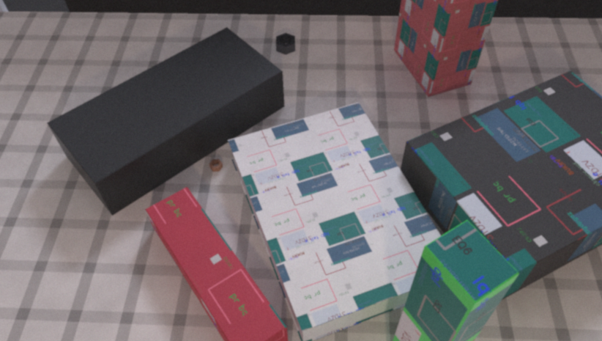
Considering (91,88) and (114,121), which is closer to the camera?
(114,121)

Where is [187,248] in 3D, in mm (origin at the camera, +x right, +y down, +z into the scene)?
(-106, 73, 505)

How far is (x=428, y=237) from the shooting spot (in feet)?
1.679

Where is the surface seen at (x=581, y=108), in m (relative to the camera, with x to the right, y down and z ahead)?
(0.297, -0.066, 0.573)

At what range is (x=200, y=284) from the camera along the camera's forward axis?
48.3 centimetres

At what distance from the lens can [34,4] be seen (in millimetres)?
2246

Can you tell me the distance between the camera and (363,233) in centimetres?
51.6

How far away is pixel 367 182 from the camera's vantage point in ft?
1.811

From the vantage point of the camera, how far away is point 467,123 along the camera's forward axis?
0.562m

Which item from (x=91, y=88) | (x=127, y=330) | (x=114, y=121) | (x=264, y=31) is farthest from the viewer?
(x=264, y=31)

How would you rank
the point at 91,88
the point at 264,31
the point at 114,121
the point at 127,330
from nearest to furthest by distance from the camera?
the point at 127,330 → the point at 114,121 → the point at 91,88 → the point at 264,31

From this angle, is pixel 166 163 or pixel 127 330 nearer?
pixel 127 330

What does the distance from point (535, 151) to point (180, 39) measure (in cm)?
47.7

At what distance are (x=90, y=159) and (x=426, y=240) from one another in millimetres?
341

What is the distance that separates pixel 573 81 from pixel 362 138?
0.241 meters

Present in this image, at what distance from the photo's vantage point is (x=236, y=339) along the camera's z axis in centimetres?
45.2

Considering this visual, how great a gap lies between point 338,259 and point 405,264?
6.1 cm

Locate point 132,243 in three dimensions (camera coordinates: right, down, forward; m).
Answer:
(-0.172, 0.075, 0.552)

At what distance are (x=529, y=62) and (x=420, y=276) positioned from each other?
1.542 feet

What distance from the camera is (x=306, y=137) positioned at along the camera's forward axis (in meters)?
0.590

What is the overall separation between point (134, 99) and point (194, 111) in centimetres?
7.2

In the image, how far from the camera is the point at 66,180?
602 mm
